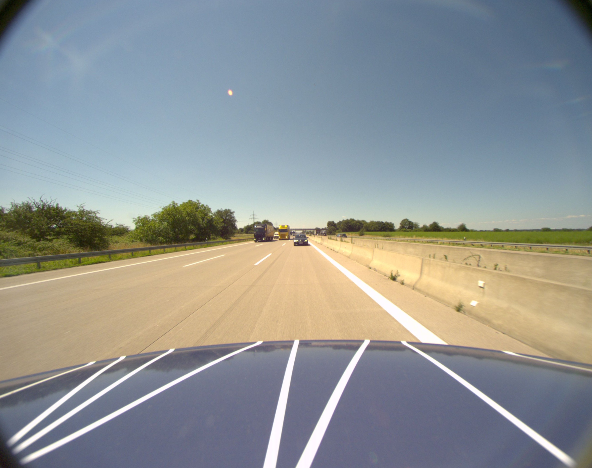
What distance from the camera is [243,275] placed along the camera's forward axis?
8571mm

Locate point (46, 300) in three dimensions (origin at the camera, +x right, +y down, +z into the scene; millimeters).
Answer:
(-7026, 1797, 5827)

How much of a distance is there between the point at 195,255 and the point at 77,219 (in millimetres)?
16348

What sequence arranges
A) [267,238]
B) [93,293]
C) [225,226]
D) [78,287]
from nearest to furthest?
[93,293] → [78,287] → [267,238] → [225,226]

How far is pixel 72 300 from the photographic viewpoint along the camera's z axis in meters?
5.80

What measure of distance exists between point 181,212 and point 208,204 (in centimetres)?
1249

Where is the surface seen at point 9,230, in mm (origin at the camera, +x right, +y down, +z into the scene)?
(-26272, -536, 18987)

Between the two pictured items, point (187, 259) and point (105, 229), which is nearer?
point (187, 259)

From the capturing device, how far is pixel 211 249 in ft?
81.3

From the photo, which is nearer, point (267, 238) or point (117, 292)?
point (117, 292)

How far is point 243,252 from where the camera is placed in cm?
1928

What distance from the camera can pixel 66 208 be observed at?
76.6ft

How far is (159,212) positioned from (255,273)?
118 feet

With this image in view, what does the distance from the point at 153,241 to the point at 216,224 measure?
20.7 m

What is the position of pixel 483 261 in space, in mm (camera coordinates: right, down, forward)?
(5437, 716, 6053)

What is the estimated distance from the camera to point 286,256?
1497 cm

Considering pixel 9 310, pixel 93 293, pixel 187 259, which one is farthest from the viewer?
pixel 187 259

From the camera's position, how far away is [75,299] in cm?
581

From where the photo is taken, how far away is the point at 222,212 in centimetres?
5751

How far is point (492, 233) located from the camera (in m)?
48.9

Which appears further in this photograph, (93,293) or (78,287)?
(78,287)

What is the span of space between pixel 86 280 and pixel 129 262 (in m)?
6.83

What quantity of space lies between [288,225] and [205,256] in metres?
40.5
